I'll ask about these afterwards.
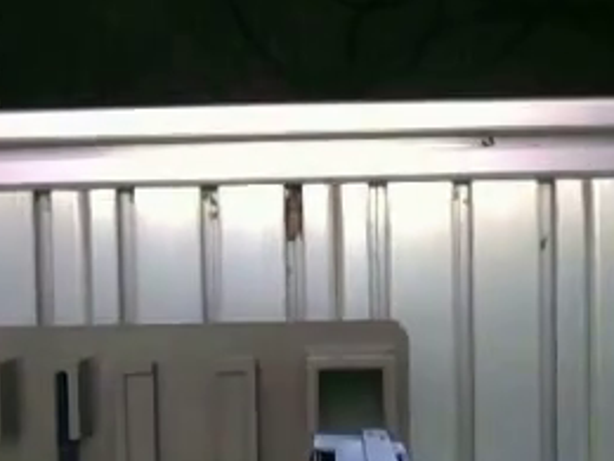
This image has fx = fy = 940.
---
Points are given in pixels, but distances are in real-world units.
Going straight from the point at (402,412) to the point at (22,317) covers 19 centimeters.
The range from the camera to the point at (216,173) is 45 centimeters.
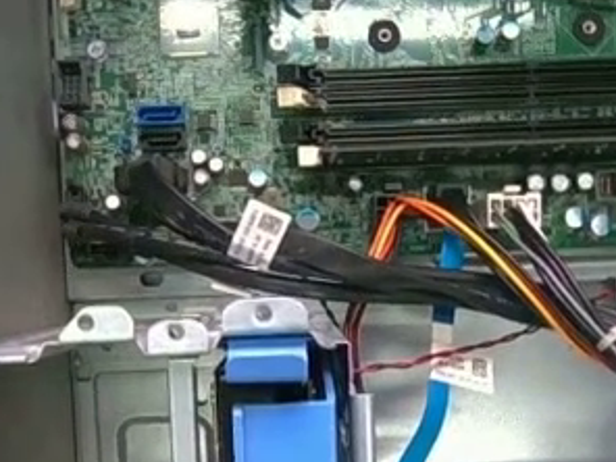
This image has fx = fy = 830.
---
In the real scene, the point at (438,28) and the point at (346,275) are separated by 12 centimeters, point to point.
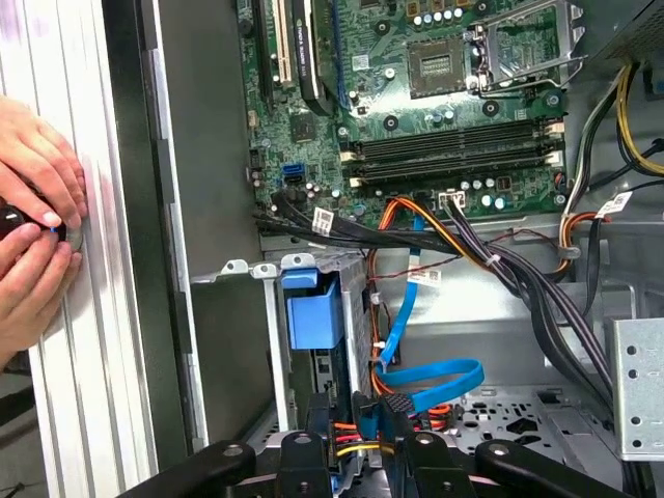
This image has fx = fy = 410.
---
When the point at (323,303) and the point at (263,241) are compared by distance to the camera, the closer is the point at (323,303).
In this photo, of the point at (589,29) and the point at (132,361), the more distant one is the point at (132,361).
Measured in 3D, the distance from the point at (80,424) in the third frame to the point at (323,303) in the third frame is 39 centimeters.
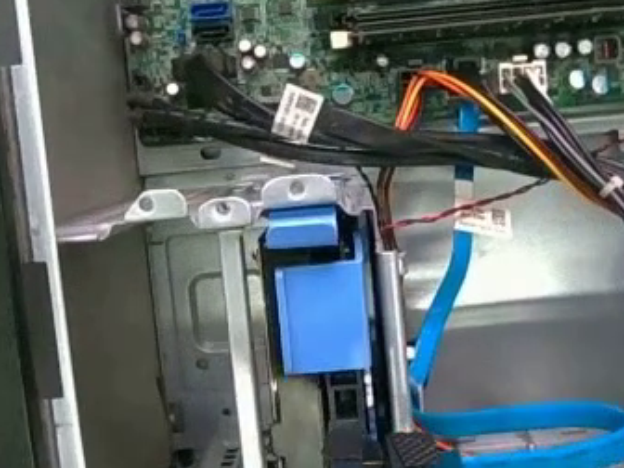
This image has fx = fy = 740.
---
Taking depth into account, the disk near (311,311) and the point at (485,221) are 11 centimeters apart.
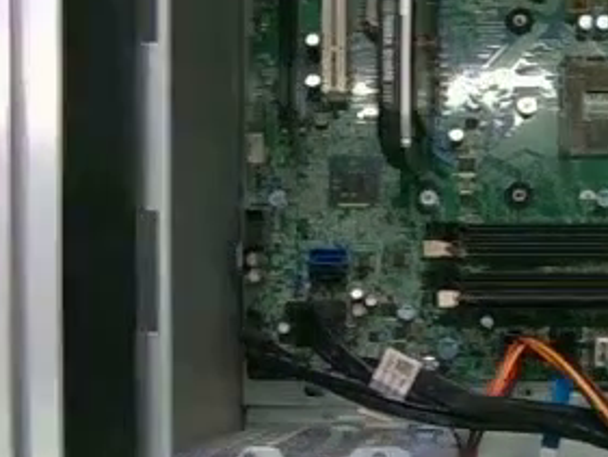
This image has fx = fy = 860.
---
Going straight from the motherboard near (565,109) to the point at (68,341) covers 24 centimeters.
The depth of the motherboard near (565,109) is 37 centimeters.
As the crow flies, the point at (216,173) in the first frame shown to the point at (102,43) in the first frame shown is 92 centimeters.
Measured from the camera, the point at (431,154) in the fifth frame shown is 37 centimeters away.
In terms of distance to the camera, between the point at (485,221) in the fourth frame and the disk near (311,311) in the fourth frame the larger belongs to the point at (485,221) in the fourth frame.
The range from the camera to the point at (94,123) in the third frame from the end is 41 centimeters.
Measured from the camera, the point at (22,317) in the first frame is 45 centimeters away.
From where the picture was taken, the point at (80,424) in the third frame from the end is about 44 centimeters away.
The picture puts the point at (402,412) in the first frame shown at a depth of 43 centimeters.
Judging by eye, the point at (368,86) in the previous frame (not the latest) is 31 centimeters from the camera.
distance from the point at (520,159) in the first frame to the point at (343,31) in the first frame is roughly 89 centimeters
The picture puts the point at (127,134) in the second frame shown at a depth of 31 centimeters.
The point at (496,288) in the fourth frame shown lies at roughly 34 centimeters from the camera.
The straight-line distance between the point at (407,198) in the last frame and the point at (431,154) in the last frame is 2 centimeters.
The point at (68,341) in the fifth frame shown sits 23 centimeters from the camera.
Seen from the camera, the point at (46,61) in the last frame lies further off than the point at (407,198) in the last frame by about 6 centimeters.
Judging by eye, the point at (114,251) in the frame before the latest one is 29 centimeters from the camera.
